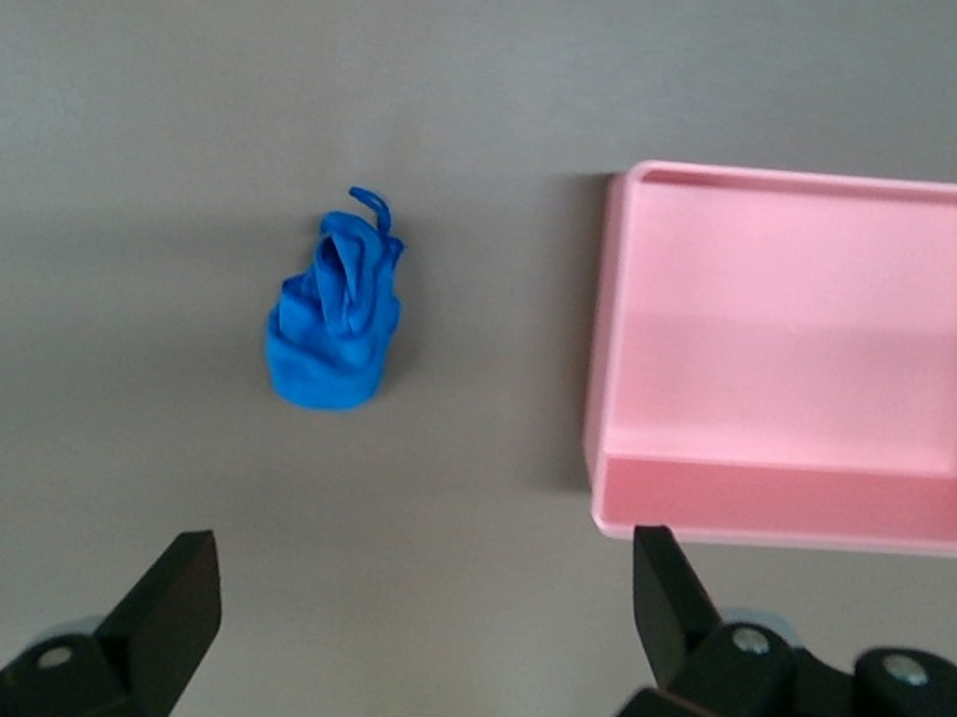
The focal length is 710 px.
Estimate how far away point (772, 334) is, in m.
0.53
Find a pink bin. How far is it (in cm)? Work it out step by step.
Location: (821, 367)
Endpoints: (814, 546), (836, 176)
Span in pixels = sqrt((836 - 814)^2 + (546 - 176)^2) = 371 px
True span ≈ 25.2 cm
Depth = focal length * true span / span in pixels = 710 * 25.2 / 371 = 48.2 cm
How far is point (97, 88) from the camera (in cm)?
49.2
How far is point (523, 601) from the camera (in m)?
0.57
